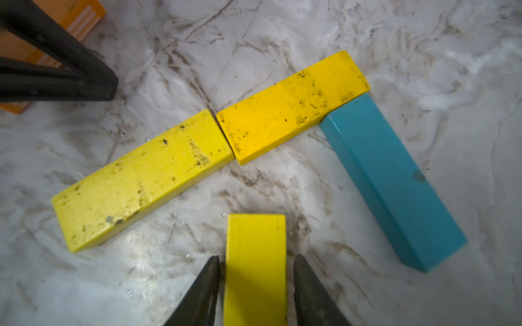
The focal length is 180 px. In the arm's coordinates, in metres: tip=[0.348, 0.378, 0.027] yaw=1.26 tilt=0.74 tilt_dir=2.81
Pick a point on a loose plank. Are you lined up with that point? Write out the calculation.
Loose plank: at (255, 268)
Where the gripper would land if it went straight down: (258, 266)
Error right in the image ≈ -0.003 m
Error up in the image ≈ 0.001 m
Image right, in the arm's axes = (cos(yaw), sin(yaw)) = (cos(1.26), sin(1.26)) = (0.306, 0.952)
Image up, in the arm's axes = (-sin(yaw), cos(yaw)) = (-0.952, 0.306)
Move = error right × image right + error up × image up = -0.003 × (0.306, 0.952) + 0.001 × (-0.952, 0.306) = (-0.002, -0.003) m
New position = tip + move = (0.348, 0.378) + (-0.002, -0.003) = (0.346, 0.375) m
Distance to move = √((-0.002)² + (-0.003)²) = 0.004 m
Lined up (within 0.02 m)? 0.004 < 0.02, so yes
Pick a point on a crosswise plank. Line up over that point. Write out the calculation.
Crosswise plank: at (392, 180)
Where the gripper would land if it went straight down: (258, 266)
Error right in the image ≈ 0.071 m
Error up in the image ≈ 0.041 m
Image right, in the arm's axes = (cos(yaw), sin(yaw)) = (cos(1.26), sin(1.26)) = (0.306, 0.952)
Image up, in the arm's axes = (-sin(yaw), cos(yaw)) = (-0.952, 0.306)
Move = error right × image right + error up × image up = 0.071 × (0.306, 0.952) + 0.041 × (-0.952, 0.306) = (-0.017, 0.080) m
New position = tip + move = (0.348, 0.378) + (-0.017, 0.080) = (0.331, 0.458) m
Distance to move = √((-0.017)² + 0.080²) = 0.082 m
Lined up before moving (within 0.02 m)? 0.082 ≥ 0.02, so no
